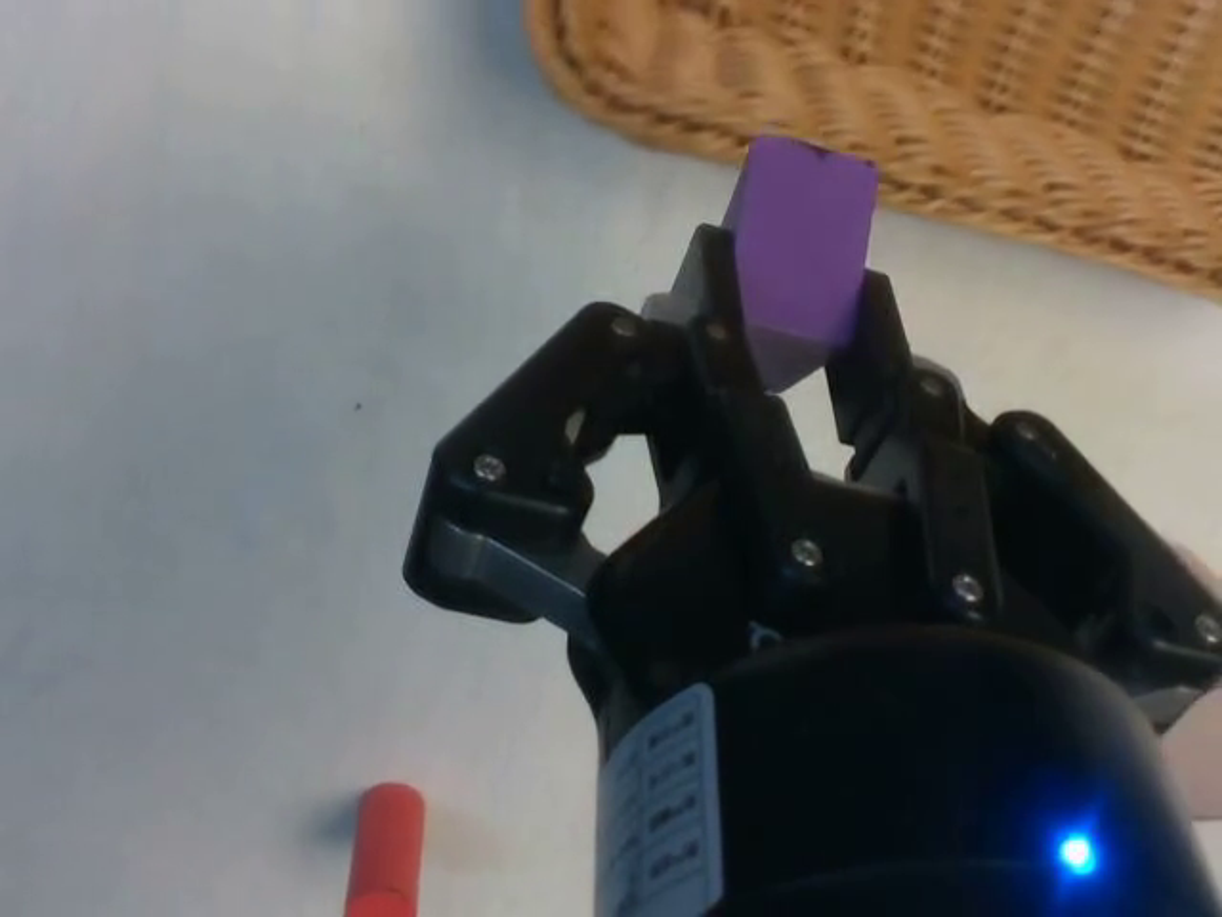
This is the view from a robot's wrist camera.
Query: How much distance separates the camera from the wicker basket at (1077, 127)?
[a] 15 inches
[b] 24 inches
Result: a
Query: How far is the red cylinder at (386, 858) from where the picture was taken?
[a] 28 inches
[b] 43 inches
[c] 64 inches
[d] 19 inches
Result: d
